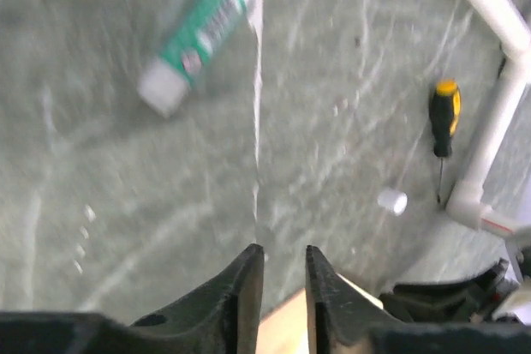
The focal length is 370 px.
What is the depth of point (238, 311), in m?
0.101
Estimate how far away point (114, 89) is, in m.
0.170
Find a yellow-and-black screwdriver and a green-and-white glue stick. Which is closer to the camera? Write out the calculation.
Yellow-and-black screwdriver: pixel (444, 105), depth ≈ 33.3 cm
Green-and-white glue stick: pixel (172, 72), depth ≈ 18.2 cm
Comparison: 18.2 < 33.3
Closer: green-and-white glue stick
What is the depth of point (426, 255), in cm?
48.4
